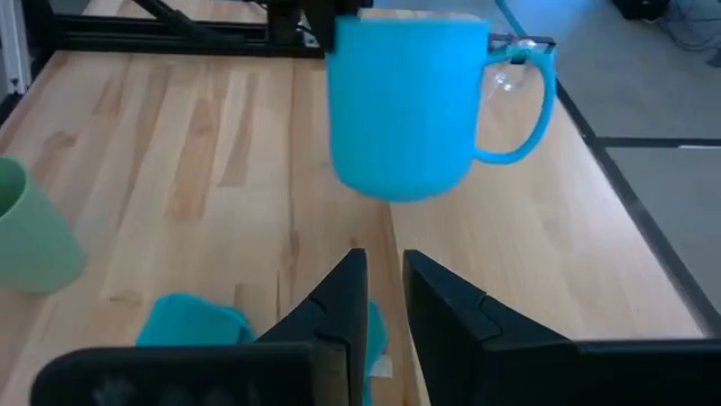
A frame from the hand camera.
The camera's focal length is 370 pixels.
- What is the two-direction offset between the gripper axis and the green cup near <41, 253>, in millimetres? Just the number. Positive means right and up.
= [-290, -98]
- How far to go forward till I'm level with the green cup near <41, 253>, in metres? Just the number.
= 0.187
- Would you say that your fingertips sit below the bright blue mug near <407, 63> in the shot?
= yes
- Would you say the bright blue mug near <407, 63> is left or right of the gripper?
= right
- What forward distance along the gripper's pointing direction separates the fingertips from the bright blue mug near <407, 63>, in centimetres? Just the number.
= 7.3
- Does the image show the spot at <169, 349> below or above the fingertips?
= below
